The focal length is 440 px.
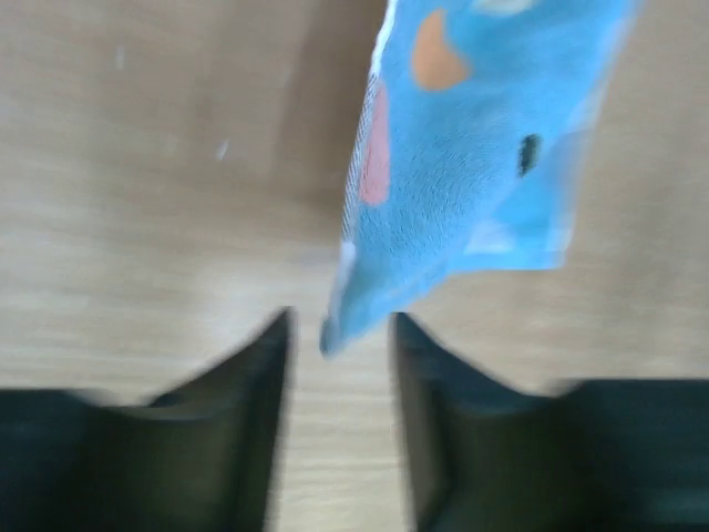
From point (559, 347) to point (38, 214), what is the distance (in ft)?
1.172

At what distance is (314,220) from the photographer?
0.259 m

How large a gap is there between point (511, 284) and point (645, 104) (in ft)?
0.533

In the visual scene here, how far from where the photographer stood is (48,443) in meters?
0.031

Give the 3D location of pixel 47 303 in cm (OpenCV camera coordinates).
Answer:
(-16.3, 1.8, 22.7)

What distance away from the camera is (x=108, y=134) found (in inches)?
8.55

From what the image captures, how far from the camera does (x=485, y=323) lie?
0.315 meters

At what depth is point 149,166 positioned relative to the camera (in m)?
0.226

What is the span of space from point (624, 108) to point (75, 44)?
0.340 meters

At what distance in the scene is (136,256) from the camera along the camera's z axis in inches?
9.25

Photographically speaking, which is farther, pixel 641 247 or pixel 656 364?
pixel 656 364

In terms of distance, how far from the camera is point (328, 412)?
0.966 feet

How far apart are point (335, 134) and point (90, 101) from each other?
12.5 centimetres

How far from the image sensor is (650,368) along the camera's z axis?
381 millimetres

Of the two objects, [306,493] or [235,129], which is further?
[306,493]

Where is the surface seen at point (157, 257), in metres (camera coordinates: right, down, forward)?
(-0.109, -0.006, 0.238)
